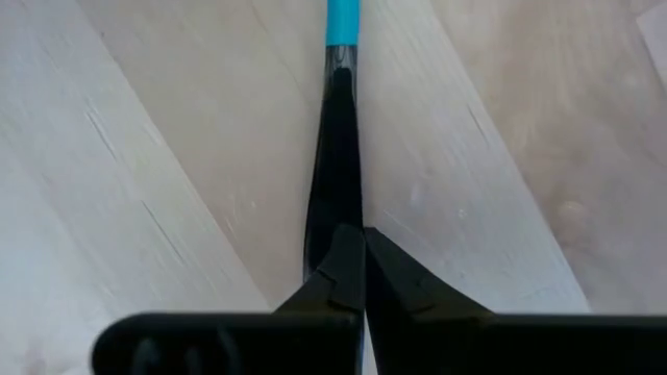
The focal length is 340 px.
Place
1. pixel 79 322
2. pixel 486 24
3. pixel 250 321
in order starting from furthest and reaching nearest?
1. pixel 79 322
2. pixel 486 24
3. pixel 250 321

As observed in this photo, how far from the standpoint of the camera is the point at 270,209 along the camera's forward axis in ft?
0.352

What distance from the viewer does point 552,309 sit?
0.107 m

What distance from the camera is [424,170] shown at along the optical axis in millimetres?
103

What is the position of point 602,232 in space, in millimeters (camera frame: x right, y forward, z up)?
(83, 103, -14)

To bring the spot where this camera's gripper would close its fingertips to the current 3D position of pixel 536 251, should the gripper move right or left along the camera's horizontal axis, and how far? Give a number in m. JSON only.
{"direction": "right", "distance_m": 0.053}

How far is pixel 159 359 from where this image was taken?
3.5 centimetres

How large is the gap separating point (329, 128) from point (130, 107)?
0.063m

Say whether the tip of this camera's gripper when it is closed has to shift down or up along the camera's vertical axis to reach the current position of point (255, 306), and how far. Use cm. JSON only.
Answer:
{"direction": "down", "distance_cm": 2.2}

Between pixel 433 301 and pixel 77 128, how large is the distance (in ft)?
0.381

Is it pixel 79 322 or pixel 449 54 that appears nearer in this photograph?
pixel 449 54

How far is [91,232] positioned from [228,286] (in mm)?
49

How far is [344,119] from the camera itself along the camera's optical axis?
0.098 m

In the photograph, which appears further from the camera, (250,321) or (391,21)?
(391,21)

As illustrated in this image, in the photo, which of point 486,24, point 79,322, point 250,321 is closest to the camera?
point 250,321

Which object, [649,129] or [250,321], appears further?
[649,129]

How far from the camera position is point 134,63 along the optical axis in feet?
0.336

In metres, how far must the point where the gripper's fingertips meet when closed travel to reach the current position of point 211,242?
0.050

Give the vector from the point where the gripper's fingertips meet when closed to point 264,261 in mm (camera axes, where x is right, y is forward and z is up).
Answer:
(-33, 1, -6)

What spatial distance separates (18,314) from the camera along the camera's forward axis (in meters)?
0.118

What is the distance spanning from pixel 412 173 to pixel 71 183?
11.0 cm

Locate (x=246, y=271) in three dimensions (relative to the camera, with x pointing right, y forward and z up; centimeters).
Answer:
(-2.8, 11.1, -2.8)

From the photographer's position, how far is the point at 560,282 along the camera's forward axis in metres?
0.106

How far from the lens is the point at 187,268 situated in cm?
11.2

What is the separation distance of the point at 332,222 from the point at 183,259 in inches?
2.04

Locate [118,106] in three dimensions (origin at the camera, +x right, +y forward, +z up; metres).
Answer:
(-0.067, 0.105, 0.025)

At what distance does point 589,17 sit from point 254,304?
5.20 inches
